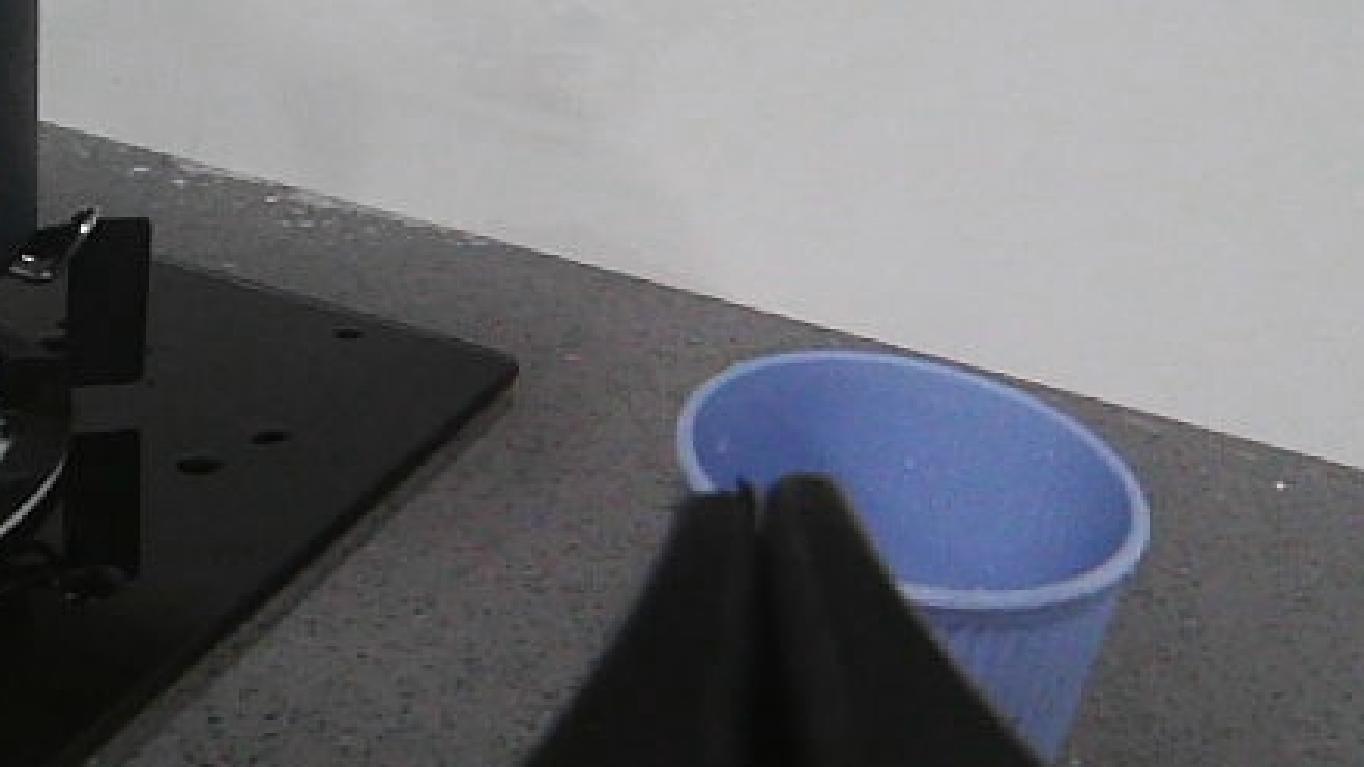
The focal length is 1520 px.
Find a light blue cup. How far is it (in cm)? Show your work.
Pixel: (961, 485)
Edge pixels: (753, 359), (1112, 626)
Apparent size = sqrt((1112 - 753)**2 + (626 - 359)**2) = 447 px
Real size ~ 8.1 cm
Distance from the camera = focal length * real size / apparent size = 1520 * 8.1 / 447 = 27.5 cm
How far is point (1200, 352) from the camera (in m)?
0.527
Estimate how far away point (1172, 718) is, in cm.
37.9
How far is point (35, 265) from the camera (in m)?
0.392
